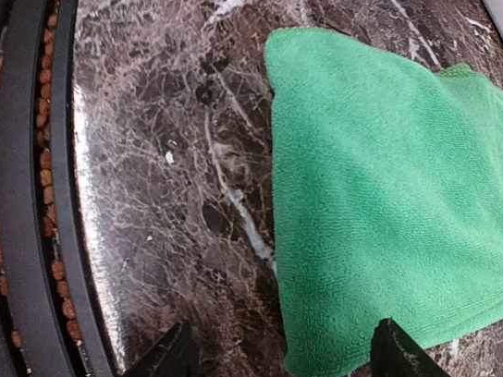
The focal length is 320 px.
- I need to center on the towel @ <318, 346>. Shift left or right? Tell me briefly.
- The towel @ <318, 346> is positioned to the gripper's right.
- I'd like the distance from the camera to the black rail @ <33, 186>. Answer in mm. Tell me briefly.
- The scene depth at the black rail @ <33, 186> is 103 millimetres.
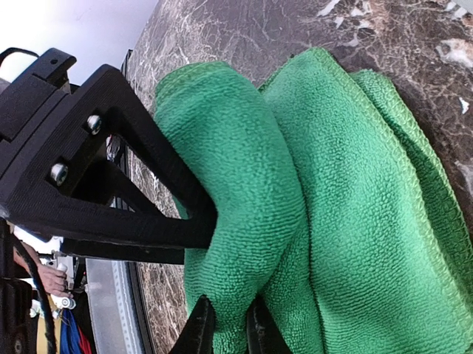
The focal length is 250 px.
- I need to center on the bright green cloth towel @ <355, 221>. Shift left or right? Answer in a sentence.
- The bright green cloth towel @ <355, 221> is positioned to the gripper's right.
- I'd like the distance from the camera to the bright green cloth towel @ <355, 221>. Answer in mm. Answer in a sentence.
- The scene depth at the bright green cloth towel @ <355, 221> is 83 millimetres.
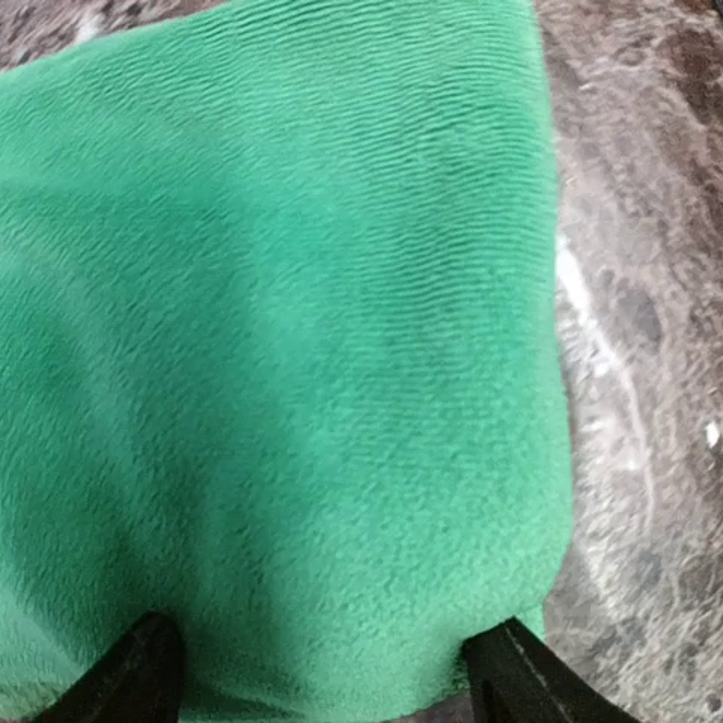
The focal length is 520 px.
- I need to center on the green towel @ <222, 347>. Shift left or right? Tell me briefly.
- The green towel @ <222, 347> is positioned to the gripper's left.
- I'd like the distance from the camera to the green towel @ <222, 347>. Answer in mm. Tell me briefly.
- The scene depth at the green towel @ <222, 347> is 89 millimetres.
